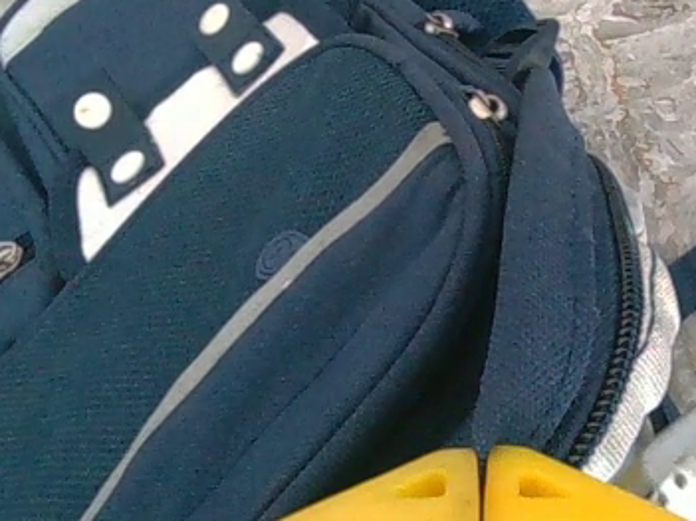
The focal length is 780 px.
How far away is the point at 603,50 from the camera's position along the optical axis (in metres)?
0.378

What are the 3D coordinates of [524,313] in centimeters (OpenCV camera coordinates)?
(2.5, 0.8, 10.9)

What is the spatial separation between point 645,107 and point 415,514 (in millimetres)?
339

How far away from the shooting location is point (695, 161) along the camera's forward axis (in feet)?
1.168

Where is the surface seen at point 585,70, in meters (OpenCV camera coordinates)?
(0.120, -0.097, 0.378)

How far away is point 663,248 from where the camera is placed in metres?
0.349

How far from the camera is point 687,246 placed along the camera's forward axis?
13.65 inches

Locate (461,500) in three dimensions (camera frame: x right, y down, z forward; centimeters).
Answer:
(1.1, 2.3, 7.7)

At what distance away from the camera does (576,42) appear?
0.382m

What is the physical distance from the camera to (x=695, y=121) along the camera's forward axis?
361mm

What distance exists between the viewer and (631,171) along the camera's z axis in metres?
0.361

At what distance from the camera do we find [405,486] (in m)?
0.082

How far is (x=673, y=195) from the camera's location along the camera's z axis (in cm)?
35.4
